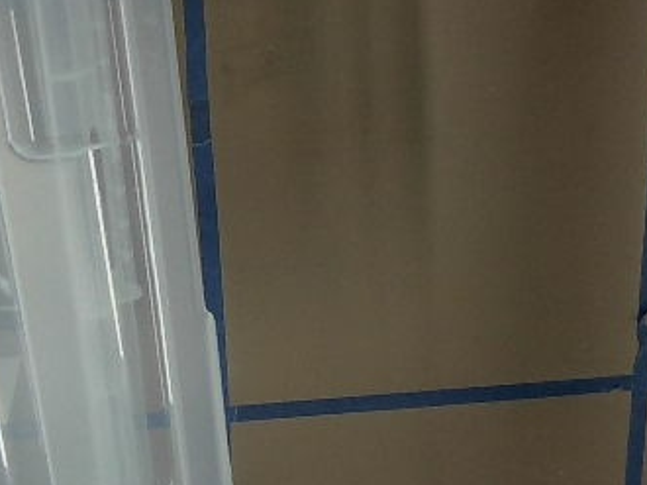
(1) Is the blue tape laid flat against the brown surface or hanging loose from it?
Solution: The blue tape is laid largely flat against the brown surface.
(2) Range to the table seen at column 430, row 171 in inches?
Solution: 18.7 inches
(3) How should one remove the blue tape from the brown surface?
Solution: Peel it back slowly from one end.
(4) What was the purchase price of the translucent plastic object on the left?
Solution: The price of the translucent plastic object cannot be determined from the photo.
